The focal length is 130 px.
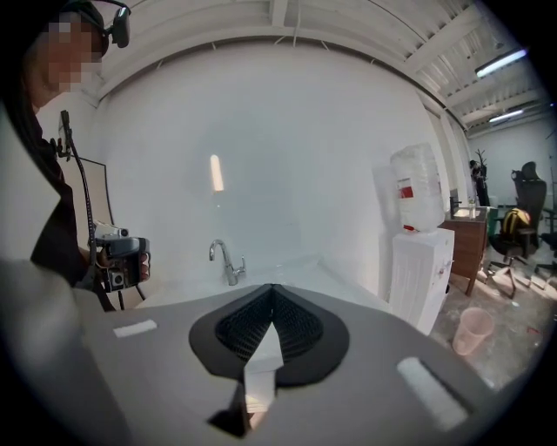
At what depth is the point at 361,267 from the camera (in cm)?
80.5

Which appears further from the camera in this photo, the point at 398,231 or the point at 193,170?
the point at 398,231

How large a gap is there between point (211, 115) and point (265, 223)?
0.79 metres

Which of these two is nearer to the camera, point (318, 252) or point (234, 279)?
point (234, 279)

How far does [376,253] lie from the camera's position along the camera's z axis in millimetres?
811

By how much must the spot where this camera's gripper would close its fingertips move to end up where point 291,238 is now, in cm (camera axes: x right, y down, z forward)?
(9.5, 4.9, 64.1)

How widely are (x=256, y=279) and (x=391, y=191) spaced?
1141 mm

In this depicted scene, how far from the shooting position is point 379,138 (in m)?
0.80

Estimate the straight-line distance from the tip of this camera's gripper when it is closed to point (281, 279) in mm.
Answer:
607

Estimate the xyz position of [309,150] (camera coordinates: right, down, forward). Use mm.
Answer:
(202, -432, 741)

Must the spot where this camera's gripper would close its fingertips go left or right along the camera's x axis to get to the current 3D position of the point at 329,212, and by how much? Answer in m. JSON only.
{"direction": "right", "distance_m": 0.328}

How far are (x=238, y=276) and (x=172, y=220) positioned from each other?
507 millimetres

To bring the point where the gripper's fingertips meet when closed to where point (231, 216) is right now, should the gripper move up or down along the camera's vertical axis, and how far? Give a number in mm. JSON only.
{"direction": "up", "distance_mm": 75}

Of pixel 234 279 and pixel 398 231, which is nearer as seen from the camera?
pixel 234 279

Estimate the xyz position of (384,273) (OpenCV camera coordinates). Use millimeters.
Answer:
(853, 418, 831)

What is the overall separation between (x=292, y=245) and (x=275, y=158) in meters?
0.51

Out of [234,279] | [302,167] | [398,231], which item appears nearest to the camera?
[234,279]

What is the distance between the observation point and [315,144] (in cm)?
74.4

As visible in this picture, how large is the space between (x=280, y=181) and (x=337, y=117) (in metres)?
0.67

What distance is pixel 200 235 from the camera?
68.6 centimetres

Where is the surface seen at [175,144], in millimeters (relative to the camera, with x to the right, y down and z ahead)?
(-646, -487, 647)

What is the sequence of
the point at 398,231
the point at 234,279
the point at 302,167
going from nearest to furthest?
the point at 234,279
the point at 302,167
the point at 398,231

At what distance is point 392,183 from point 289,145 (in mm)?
855

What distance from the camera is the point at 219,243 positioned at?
58.2 cm

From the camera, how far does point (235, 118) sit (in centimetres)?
68.5

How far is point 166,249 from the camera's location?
658mm

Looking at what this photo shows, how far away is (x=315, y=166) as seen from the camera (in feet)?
2.46
